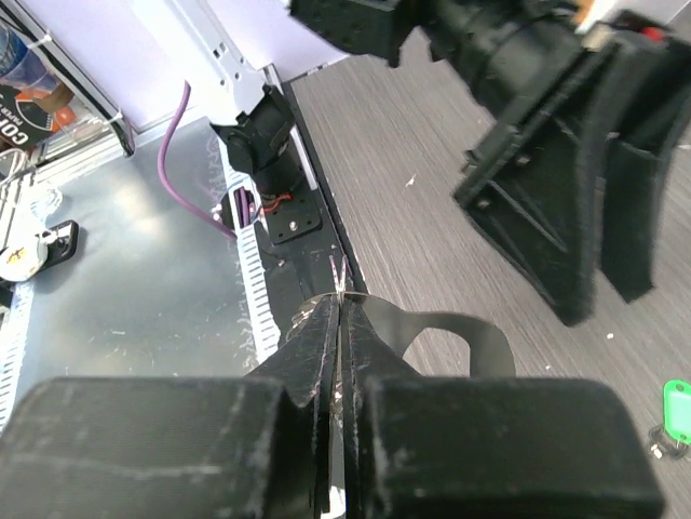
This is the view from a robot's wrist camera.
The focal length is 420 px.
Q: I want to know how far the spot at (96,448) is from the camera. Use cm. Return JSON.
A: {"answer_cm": 3.1}
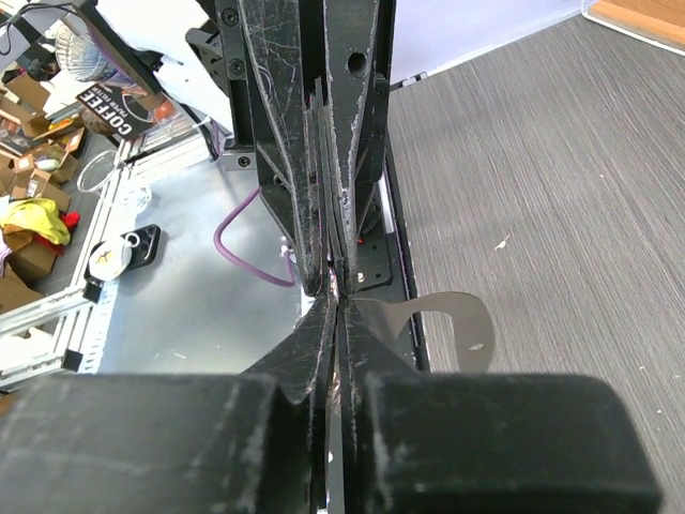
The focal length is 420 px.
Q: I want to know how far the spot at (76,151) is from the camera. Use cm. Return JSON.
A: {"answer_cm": 312.2}
